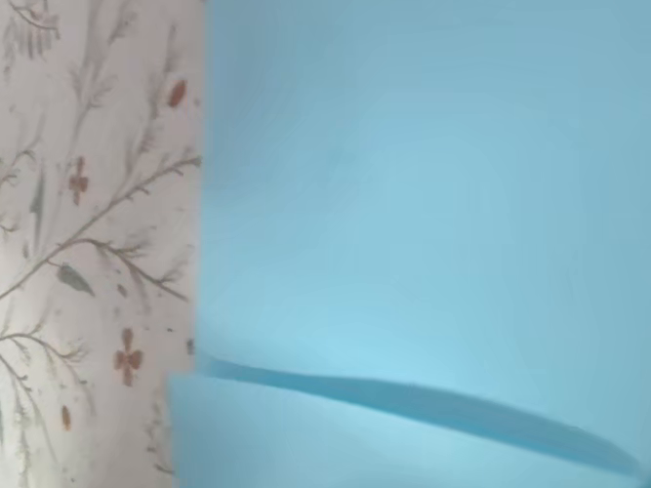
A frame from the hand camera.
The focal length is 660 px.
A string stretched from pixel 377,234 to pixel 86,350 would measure 11.3 cm.
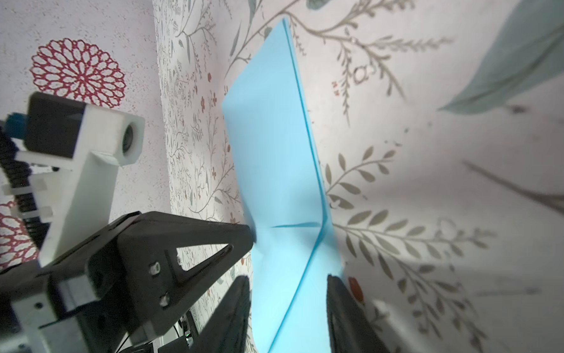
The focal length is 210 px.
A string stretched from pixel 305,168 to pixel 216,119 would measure 14.3 cm.
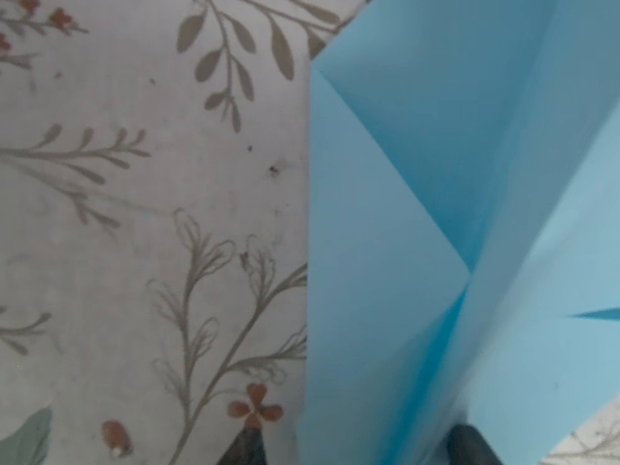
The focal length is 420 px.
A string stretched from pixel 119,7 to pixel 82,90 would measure 1.9 cm.
